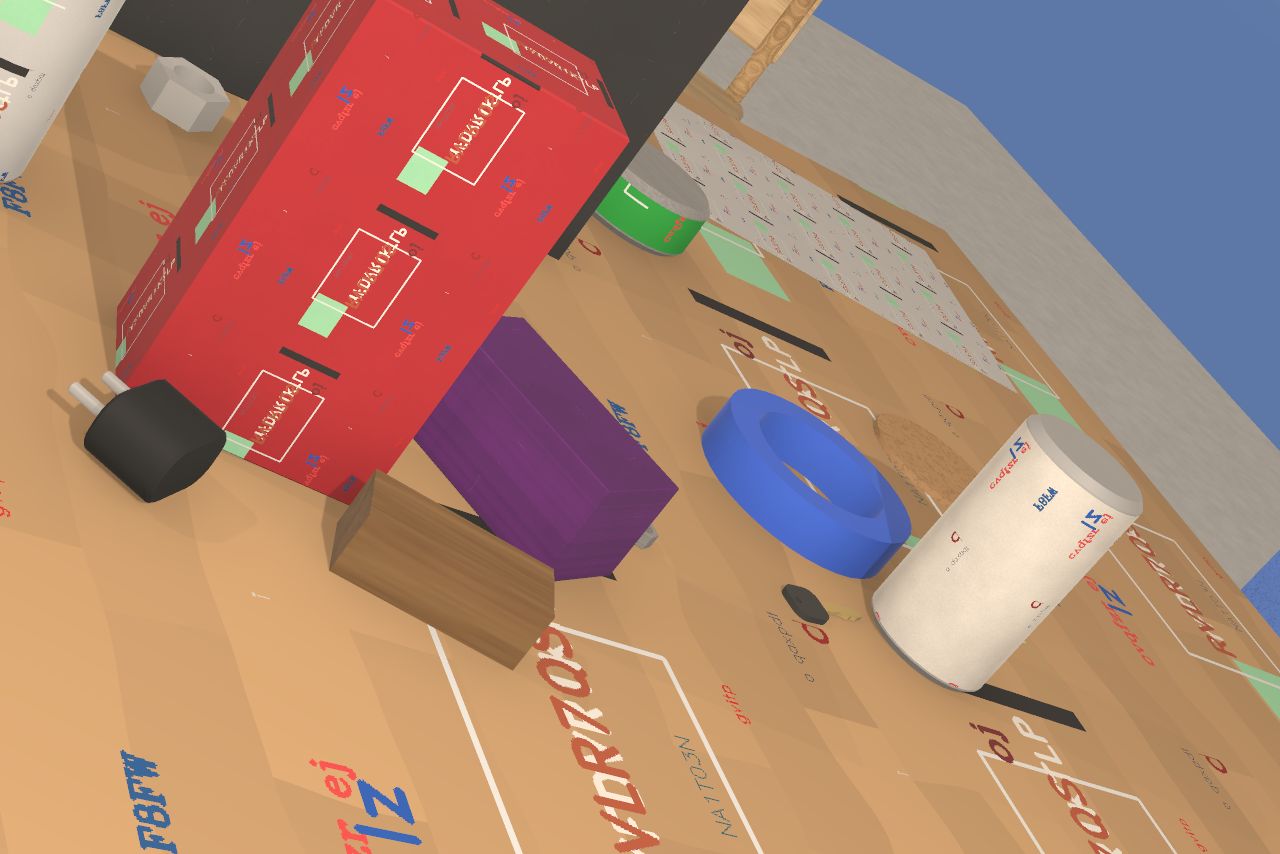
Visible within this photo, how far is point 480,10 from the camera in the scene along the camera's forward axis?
0.68 metres

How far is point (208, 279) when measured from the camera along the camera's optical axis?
662 mm

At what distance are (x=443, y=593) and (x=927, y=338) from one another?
0.76m

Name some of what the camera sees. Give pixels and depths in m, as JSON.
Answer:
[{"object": "box", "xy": [366, 229], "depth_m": 0.663}, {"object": "can", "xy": [1005, 553], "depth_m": 0.894}]

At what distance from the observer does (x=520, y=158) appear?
660mm

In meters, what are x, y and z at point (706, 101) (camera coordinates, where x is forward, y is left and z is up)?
(2.809, -0.093, 0.454)

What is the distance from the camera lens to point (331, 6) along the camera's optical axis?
0.66m

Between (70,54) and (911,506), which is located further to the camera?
(911,506)

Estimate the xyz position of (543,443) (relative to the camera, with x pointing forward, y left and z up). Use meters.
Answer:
(0.762, 0.036, -0.006)

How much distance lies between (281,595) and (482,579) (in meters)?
0.07

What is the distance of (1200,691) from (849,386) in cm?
26.7

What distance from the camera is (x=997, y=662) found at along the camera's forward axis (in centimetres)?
92.4

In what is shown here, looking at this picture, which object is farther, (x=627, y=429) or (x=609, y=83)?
(x=609, y=83)

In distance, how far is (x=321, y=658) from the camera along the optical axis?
0.64 metres

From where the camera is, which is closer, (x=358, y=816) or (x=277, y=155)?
(x=358, y=816)

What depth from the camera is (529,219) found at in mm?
673

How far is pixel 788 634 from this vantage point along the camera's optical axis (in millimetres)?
868

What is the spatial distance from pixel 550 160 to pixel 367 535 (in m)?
0.14
